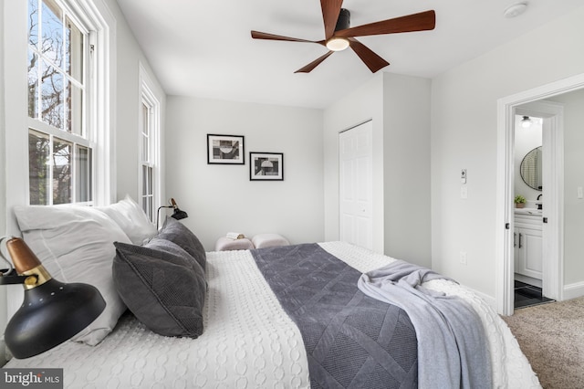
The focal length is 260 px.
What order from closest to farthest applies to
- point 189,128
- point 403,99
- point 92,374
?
point 92,374, point 403,99, point 189,128

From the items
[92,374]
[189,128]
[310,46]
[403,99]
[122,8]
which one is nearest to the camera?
[92,374]

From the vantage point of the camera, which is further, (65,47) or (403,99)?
(403,99)

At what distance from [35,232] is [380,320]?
4.49 ft

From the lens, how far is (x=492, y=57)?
8.56 ft

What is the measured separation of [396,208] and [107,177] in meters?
2.85

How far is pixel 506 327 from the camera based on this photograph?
1229mm

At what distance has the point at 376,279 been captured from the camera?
5.14 ft

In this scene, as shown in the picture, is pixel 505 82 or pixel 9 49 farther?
pixel 505 82

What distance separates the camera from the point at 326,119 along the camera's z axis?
449 centimetres

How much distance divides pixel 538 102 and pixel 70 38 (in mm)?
4097

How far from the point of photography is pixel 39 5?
123 cm

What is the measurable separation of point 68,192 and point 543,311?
161 inches

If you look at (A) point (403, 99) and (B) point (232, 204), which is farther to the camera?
(B) point (232, 204)

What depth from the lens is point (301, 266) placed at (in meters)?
1.95

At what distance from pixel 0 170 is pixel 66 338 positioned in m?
0.78

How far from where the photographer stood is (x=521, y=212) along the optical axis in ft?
11.1

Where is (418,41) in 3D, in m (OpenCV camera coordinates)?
(1.17, -1.41, 2.43)

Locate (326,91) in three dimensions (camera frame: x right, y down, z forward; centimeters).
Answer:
(48, -145, 372)

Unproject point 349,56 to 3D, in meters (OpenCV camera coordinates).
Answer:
(0.58, -1.41, 2.69)

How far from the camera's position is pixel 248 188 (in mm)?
4176

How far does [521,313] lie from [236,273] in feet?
9.23

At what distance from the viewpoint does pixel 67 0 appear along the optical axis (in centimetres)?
144
